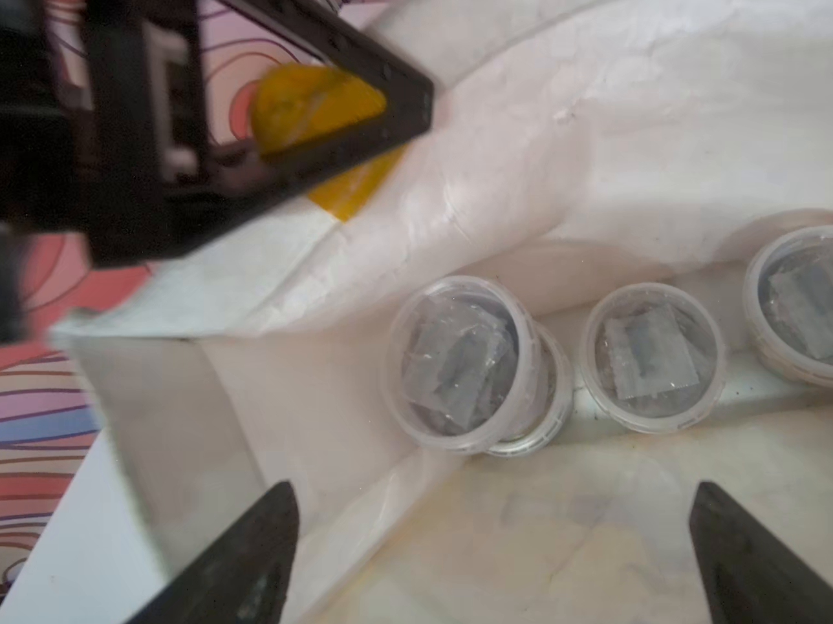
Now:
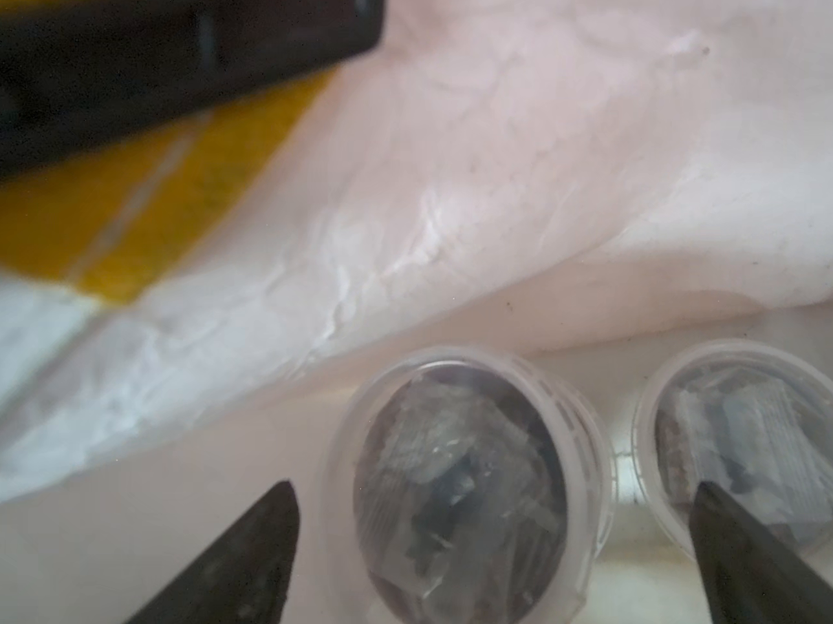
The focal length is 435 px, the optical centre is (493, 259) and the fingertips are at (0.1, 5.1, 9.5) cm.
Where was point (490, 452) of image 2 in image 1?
[480, 332]
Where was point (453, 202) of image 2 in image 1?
[458, 191]
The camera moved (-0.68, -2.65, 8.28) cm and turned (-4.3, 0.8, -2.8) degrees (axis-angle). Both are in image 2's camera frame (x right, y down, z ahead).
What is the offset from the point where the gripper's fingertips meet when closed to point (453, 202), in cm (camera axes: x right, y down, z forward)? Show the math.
Match in image 1: (458, 191)
Lens distortion: small, but non-square pixels can throw off triangulation
Depth ≈ 7.6 cm
Right of the camera = (x − centre x) × depth ÷ focal length = (453 − 493) × 7.6 ÷ 435 = -0.7 cm
Down from the camera = (y − centre y) × depth ÷ focal length = (202 − 259) × 7.6 ÷ 435 = -1.0 cm
From the fingertips = (right, down, depth) − fingertips = (-0.7, -1.0, 7.6) − (0.1, 5.1, 9.5) = (-0.8, -6.1, -1.9) cm
Would closing now pinch that exact spot? no
